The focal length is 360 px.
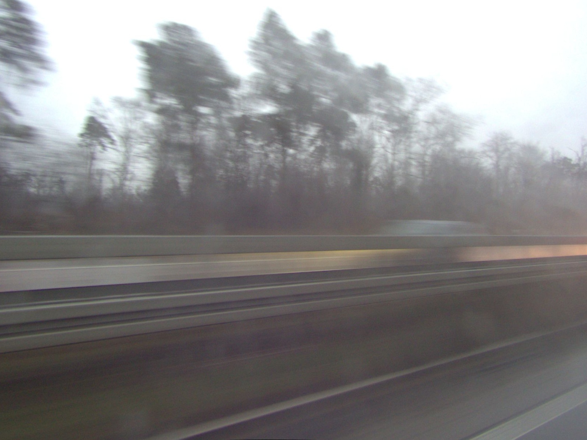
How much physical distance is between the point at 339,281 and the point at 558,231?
6076 mm

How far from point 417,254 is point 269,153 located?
105 feet

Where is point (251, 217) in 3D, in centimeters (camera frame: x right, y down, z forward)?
(-425, -24, 3583)

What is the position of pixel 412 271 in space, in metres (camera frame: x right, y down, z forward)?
(1.74, 0.73, 5.43)

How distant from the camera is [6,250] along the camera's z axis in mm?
2692

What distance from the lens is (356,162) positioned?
38.8 meters

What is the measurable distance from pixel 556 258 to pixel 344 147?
99.2ft

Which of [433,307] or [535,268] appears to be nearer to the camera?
[433,307]

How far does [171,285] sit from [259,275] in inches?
39.1

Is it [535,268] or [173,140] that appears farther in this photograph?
[173,140]

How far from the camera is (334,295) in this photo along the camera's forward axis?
422cm

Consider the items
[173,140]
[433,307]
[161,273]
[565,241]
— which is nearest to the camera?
[161,273]

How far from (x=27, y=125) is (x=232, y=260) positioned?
119 ft

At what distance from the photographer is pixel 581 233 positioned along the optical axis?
8555 mm

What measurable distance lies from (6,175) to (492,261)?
26.8 meters

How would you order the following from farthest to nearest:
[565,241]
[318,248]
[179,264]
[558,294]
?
1. [565,241]
2. [558,294]
3. [318,248]
4. [179,264]

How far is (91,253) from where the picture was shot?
3006 mm

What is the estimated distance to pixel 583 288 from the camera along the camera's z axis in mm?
6698

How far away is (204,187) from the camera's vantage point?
33.2 m

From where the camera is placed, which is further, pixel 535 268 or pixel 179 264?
pixel 535 268

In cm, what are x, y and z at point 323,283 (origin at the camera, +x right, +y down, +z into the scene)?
(33, 70, 412)

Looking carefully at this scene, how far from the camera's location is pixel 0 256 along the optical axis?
2648 millimetres

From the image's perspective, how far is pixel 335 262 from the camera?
16.8ft
